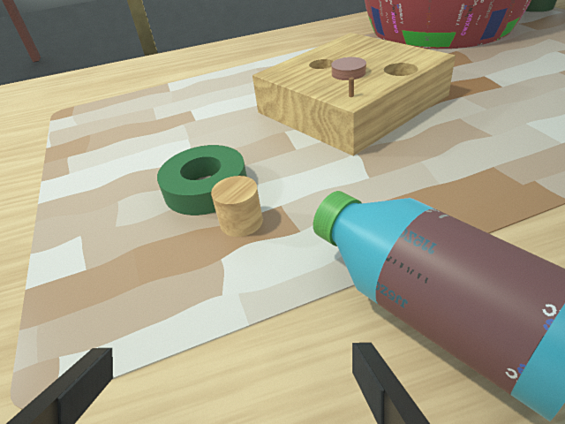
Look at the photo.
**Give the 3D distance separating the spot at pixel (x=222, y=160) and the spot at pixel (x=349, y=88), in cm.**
11.7

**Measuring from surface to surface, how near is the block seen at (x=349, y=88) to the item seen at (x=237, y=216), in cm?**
9.8

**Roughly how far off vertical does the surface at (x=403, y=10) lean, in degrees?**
11

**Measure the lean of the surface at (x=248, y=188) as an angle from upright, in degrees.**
90

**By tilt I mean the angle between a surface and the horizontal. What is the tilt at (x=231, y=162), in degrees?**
0

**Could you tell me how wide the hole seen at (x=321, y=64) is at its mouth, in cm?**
2.5

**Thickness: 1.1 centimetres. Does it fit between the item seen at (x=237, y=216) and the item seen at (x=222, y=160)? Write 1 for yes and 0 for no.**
0

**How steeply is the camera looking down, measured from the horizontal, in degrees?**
40

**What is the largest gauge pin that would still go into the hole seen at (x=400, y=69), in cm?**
3.0

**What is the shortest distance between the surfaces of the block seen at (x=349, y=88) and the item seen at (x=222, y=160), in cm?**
7.4

